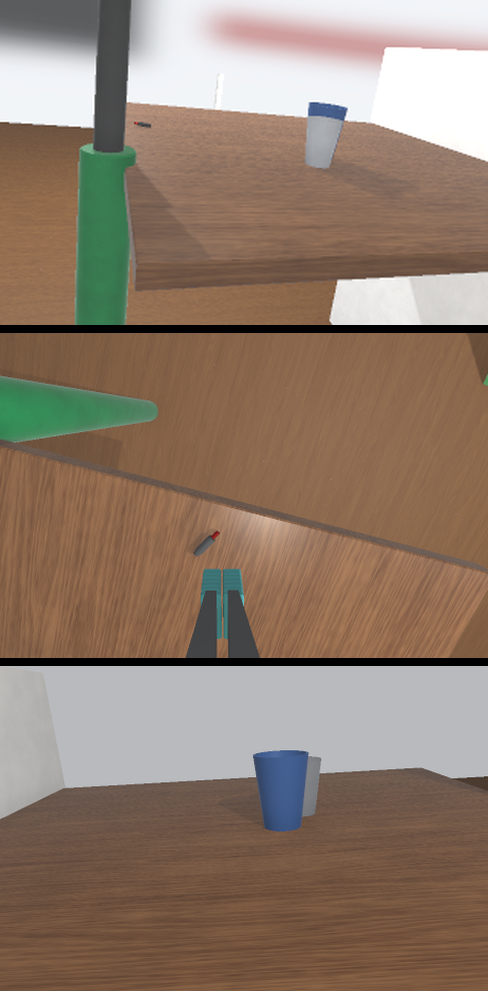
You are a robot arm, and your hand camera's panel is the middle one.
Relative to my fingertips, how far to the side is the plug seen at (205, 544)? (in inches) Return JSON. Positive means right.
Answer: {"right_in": -0.7}
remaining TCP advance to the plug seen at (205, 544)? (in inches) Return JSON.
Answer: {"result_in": 7.3}
